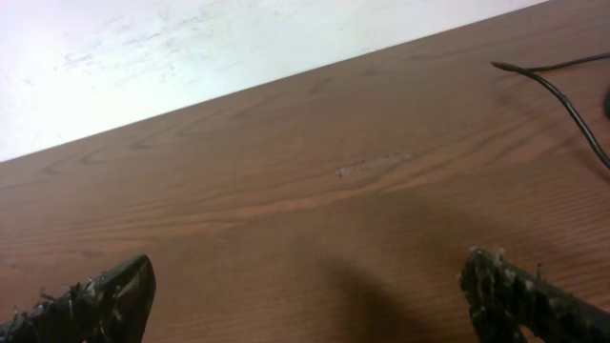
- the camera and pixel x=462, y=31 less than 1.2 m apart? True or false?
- True.
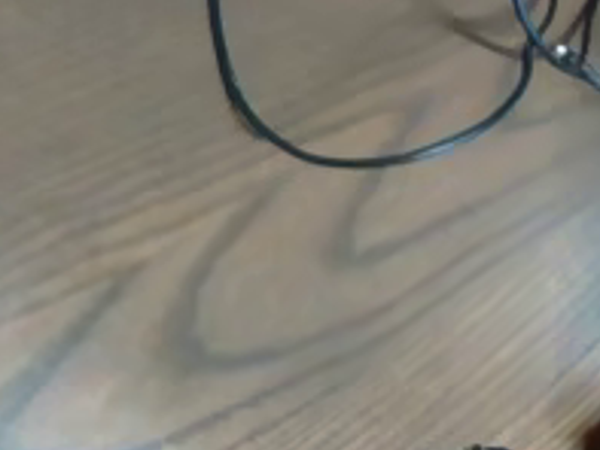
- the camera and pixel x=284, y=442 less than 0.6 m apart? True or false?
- True.
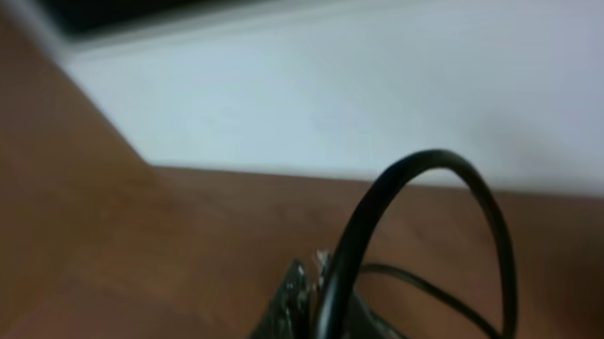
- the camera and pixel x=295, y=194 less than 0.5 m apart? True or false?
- False.
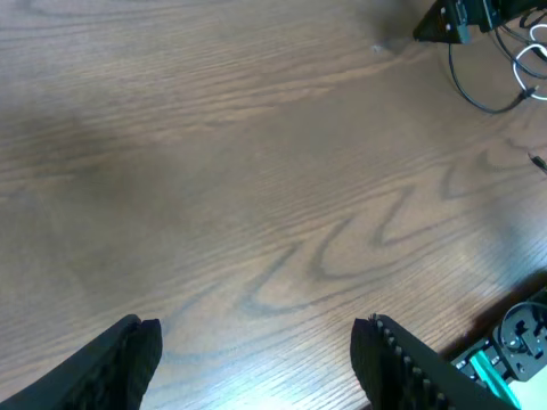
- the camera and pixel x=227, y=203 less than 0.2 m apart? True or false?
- False.
